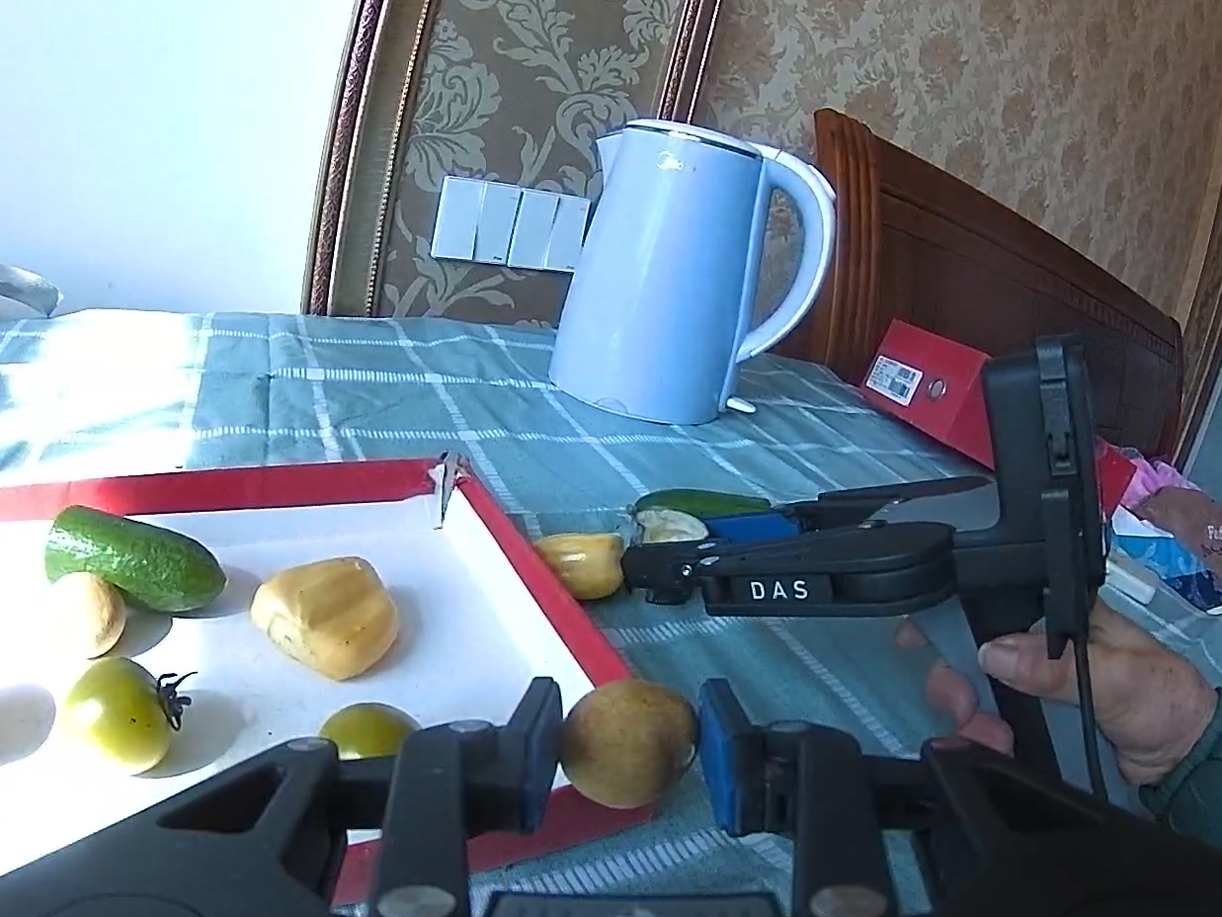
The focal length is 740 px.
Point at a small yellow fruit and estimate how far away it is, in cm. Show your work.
Location: (632, 732)
Endpoints: (617, 809), (639, 681)
Size in pixels = sqrt((639 - 617)^2 + (809 - 681)^2) = 130 px
Physical size: about 2.5 cm
Distance from the camera = focal length * physical size / size in pixels = 740 * 2.5 / 130 = 14.2 cm
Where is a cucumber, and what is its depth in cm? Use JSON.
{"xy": [165, 571], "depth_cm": 22.4}
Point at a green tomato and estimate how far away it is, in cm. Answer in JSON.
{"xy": [122, 709], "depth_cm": 16.1}
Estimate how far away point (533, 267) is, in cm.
79.4
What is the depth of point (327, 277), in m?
0.68
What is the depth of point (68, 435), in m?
0.33
